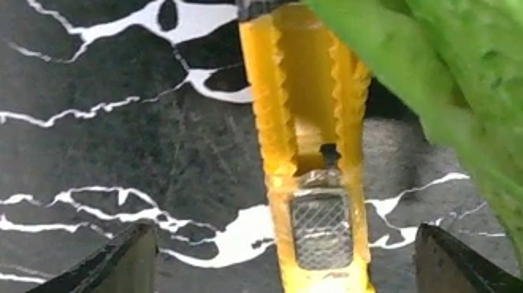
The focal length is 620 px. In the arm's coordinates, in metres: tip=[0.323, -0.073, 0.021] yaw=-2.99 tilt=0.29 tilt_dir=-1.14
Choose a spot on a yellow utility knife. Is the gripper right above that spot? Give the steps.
Yellow utility knife: at (309, 83)
Going straight down, the gripper lands at: (290, 236)
Error right in the picture ≈ 0.005 m
Error up in the picture ≈ 0.044 m
Picture right, in the arm's axes = (cos(yaw), sin(yaw)) = (cos(-2.99), sin(-2.99)) = (-0.989, -0.151)
Picture up, in the arm's axes = (-sin(yaw), cos(yaw)) = (0.151, -0.989)
Move = error right · picture right + error up · picture up = 0.005 · (-0.989, -0.151) + 0.044 · (0.151, -0.989) = (0.002, -0.044) m
New position = tip + move = (0.323, -0.073) + (0.002, -0.044) = (0.325, -0.117) m
Length of the move = √(0.002² + (-0.044)²) = 0.044 m
Lined up (within 0.02 m)? 0.044 ≥ 0.02, so no
